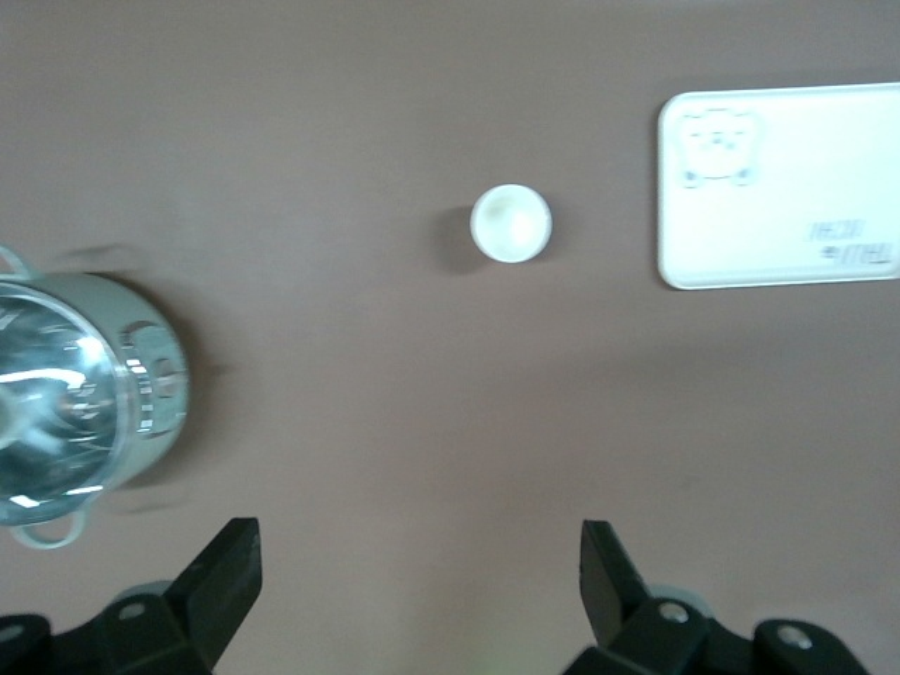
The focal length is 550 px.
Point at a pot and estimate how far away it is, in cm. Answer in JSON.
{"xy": [78, 408], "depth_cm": 58.3}
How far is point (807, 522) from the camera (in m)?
0.695
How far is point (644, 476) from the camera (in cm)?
68.1
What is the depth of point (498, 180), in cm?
62.7
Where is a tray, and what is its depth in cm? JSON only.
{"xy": [781, 184], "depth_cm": 63.2}
